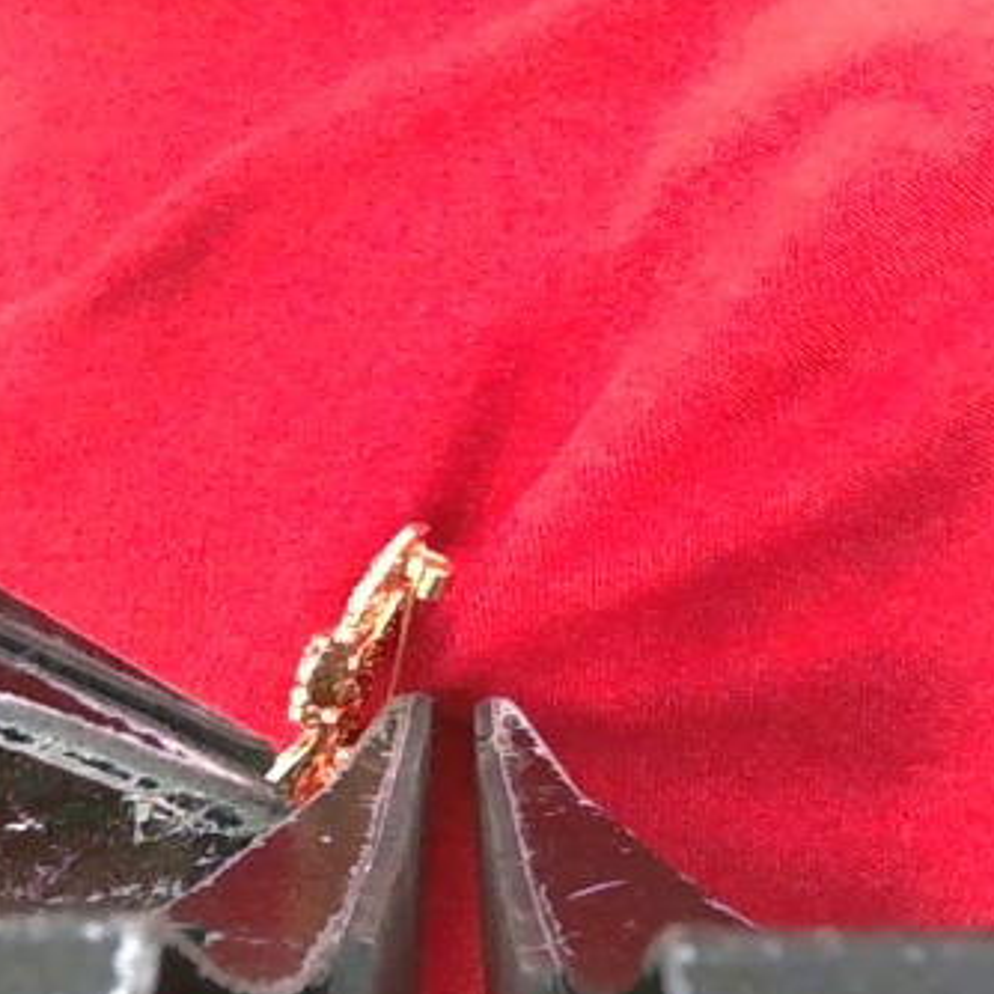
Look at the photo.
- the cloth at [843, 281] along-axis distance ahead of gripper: 38 mm
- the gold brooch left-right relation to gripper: Left
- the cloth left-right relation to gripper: Right
